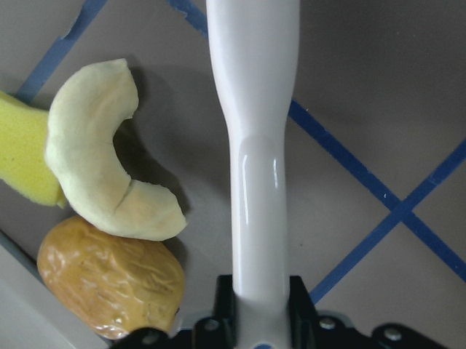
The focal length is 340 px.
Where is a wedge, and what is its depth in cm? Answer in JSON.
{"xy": [22, 155], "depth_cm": 19.2}
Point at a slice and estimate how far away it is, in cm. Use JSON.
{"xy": [101, 182], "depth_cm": 18.1}
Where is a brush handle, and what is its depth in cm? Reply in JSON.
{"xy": [255, 174], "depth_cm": 13.2}
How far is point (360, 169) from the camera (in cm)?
22.4
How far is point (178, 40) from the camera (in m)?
0.206
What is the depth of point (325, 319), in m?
0.115
